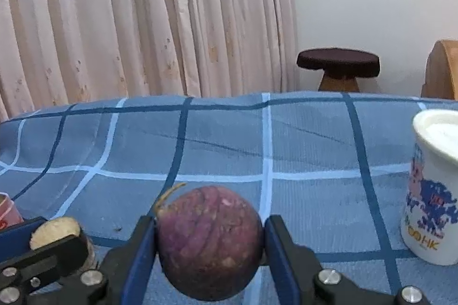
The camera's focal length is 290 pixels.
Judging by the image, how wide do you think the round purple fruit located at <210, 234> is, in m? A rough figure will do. 0.04 m
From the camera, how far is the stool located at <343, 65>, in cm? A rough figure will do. 171 cm
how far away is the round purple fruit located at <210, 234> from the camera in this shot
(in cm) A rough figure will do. 10 cm
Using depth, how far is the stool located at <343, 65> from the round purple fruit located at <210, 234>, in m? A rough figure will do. 1.94 m
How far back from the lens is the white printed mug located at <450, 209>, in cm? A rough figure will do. 13 cm
